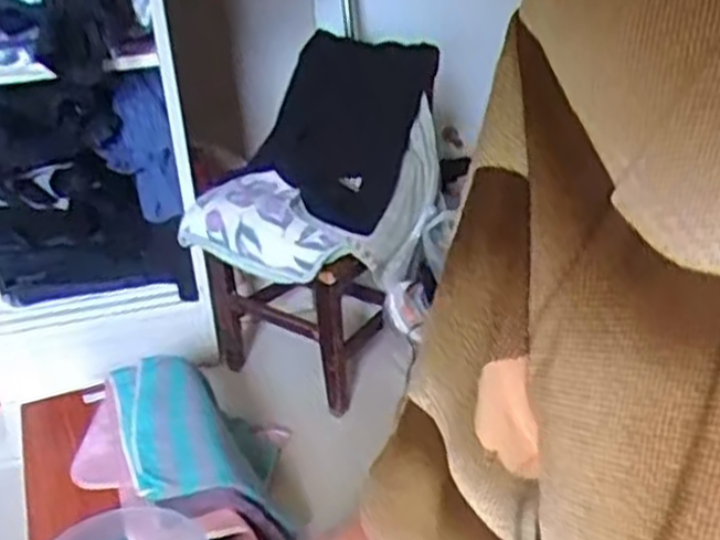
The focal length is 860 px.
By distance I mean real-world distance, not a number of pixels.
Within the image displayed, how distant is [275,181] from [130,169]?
33.8cm

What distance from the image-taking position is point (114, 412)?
1.400 metres

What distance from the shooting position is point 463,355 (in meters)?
0.247

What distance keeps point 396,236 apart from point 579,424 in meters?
1.433

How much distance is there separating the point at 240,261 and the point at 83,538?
2.083 feet

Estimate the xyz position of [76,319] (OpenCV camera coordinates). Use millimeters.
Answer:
(-601, 105, 1826)

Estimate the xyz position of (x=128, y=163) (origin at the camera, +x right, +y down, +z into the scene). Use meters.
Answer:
(-0.486, -0.223, 1.802)

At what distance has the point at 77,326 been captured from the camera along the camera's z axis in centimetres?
181.4

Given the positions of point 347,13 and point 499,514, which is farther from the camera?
point 347,13

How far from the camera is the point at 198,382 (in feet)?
4.810

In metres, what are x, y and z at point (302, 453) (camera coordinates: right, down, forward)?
(-0.109, 0.344, 1.612)

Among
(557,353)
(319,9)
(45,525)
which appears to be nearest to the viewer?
(557,353)

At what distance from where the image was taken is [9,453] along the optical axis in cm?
177.5

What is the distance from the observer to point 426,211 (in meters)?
1.659

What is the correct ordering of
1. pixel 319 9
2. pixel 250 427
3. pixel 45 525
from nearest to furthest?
pixel 45 525 → pixel 250 427 → pixel 319 9

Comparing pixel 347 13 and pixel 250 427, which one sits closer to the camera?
pixel 250 427

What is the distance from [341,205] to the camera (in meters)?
1.553

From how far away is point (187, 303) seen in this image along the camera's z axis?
6.144ft

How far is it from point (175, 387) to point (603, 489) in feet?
4.267

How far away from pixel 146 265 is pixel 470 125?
40.16 inches

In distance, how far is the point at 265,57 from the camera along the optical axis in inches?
85.36

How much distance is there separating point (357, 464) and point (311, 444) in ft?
0.383

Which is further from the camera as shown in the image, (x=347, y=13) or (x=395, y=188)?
(x=347, y=13)
